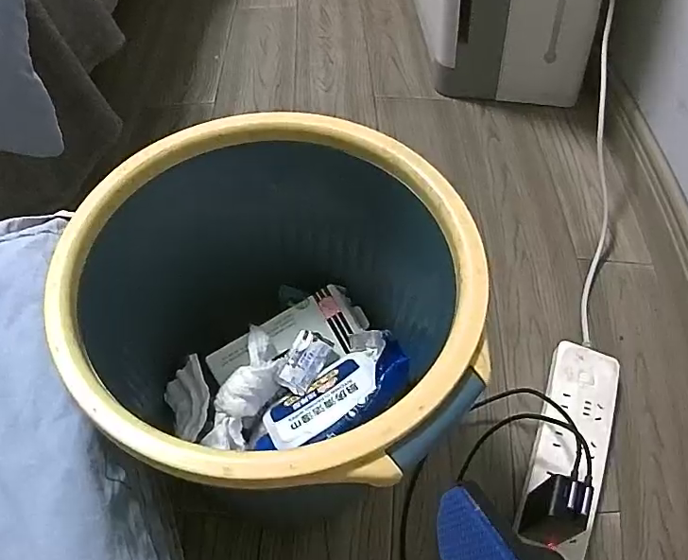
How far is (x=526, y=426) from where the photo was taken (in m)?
0.550

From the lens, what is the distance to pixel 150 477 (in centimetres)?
33.8

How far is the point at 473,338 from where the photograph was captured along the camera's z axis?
0.299 metres

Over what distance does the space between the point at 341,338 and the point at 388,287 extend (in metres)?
0.065

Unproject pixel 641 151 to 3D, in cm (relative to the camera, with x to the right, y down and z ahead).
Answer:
(42.8, -18.3, 73.2)

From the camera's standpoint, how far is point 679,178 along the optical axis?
654 millimetres

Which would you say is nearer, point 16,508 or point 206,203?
point 16,508

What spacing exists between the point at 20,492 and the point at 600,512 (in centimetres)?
50.5

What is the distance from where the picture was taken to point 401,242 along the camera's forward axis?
0.418m

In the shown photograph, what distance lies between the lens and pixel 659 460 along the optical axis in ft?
1.742

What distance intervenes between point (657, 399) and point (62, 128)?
76.5cm

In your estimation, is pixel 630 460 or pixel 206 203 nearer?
pixel 206 203

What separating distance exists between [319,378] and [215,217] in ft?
0.497

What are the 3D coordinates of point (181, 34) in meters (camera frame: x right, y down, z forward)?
(-0.273, -0.454, 0.967)

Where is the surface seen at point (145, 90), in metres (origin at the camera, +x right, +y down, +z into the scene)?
(-0.306, -0.312, 0.864)

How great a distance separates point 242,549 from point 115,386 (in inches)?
8.46

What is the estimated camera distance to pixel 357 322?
501mm

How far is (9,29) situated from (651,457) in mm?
759

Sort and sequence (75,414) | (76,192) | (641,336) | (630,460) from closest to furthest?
1. (75,414)
2. (630,460)
3. (641,336)
4. (76,192)

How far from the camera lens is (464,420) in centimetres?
55.5

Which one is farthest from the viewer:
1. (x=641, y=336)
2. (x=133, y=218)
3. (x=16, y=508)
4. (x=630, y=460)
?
(x=641, y=336)

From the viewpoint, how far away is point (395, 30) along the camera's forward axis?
0.976 m
